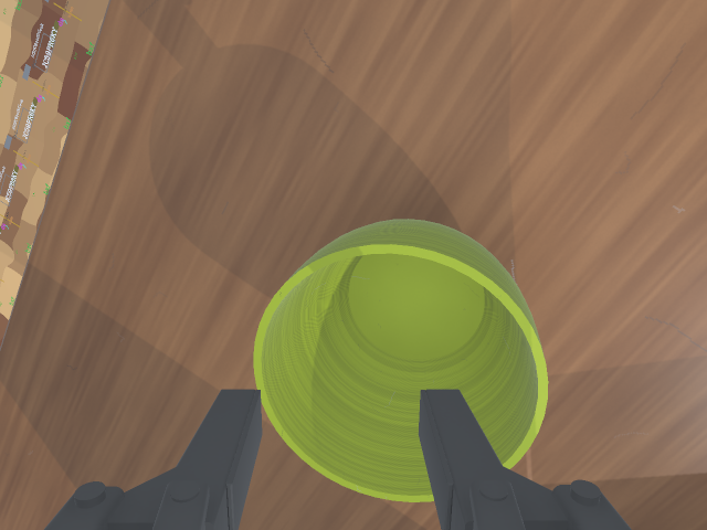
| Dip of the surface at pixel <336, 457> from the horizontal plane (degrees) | 89 |
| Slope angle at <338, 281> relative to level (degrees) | 63 |
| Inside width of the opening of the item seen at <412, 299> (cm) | 8.4 |
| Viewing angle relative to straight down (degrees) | 24 |
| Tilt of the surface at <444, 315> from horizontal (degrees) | 0 |
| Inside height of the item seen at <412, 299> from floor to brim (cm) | 6.4 |
